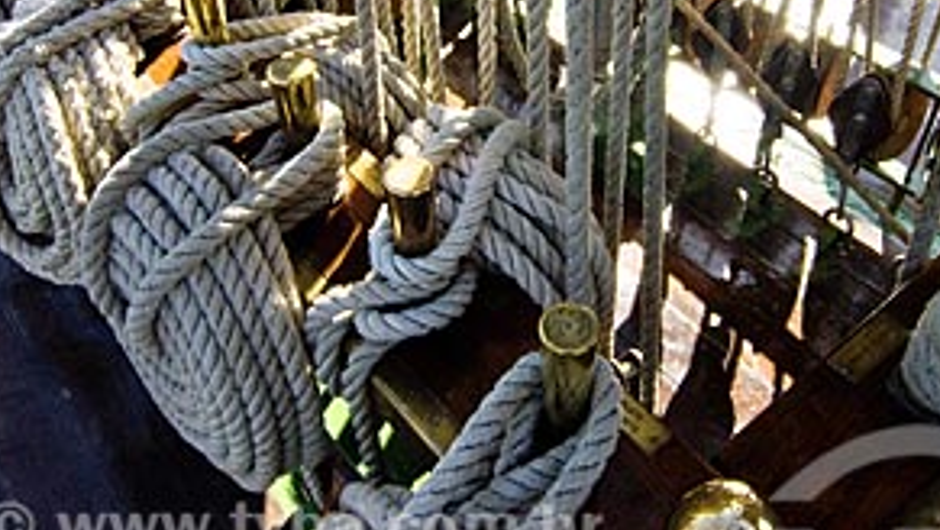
| depth at the rope bundle @ (224, 243) | 0.941m |
| the spot at pixel (192, 218) z-depth | 0.952m |
| depth to the spot at pixel (195, 295) | 0.931m |
